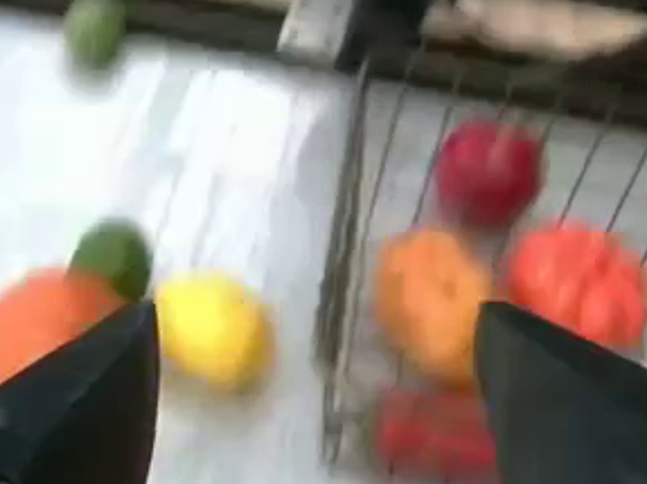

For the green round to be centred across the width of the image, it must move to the right.
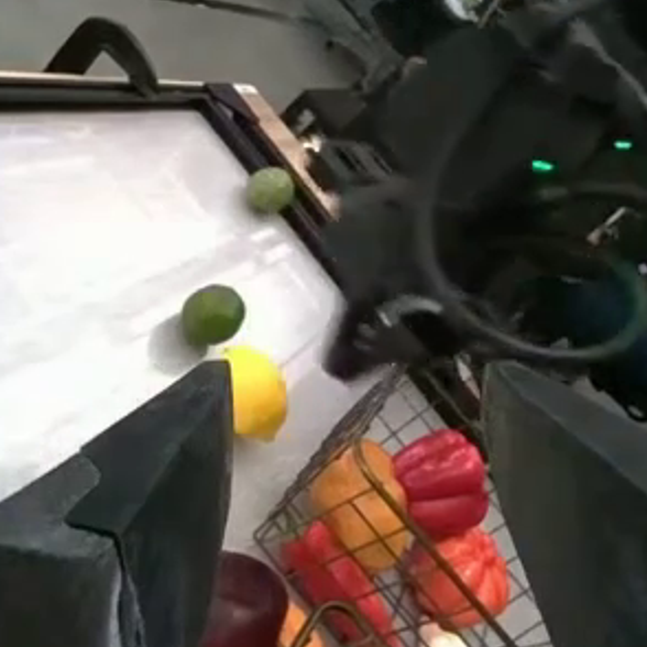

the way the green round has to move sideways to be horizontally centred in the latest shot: right.
